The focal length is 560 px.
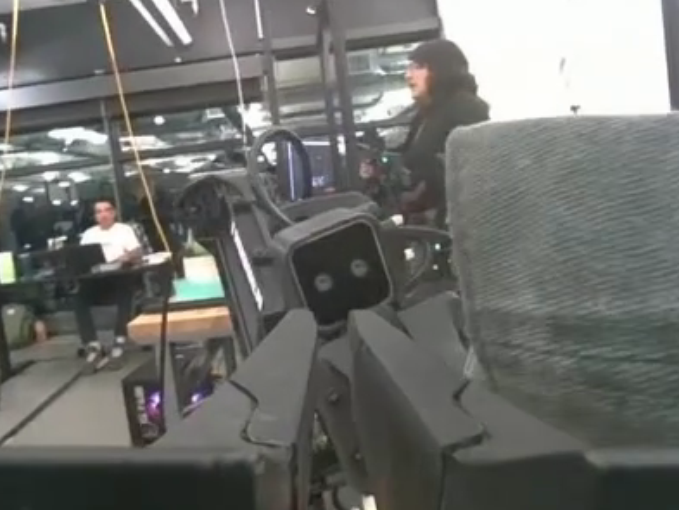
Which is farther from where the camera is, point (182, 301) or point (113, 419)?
point (113, 419)

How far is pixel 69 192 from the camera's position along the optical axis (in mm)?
4260

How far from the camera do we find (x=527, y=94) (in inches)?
160.28

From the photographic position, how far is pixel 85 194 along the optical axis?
4.277 meters

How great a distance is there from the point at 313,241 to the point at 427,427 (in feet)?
0.639

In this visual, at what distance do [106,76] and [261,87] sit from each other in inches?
48.77

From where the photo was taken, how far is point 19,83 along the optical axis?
414.8 centimetres

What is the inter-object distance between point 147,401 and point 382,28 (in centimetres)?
342.5

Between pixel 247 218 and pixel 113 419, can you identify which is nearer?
pixel 247 218

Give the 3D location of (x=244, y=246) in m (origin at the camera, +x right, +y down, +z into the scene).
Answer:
(-0.081, -0.007, 0.465)

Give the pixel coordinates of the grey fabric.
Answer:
(643, 270)

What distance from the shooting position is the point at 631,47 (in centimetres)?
350.7

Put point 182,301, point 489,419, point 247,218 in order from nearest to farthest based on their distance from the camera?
1. point 489,419
2. point 247,218
3. point 182,301

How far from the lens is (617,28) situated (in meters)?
3.563

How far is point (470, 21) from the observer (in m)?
4.230

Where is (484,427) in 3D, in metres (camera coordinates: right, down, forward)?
(0.016, 0.019, 0.065)

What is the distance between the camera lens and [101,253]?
12.748 feet

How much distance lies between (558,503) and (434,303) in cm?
20.1
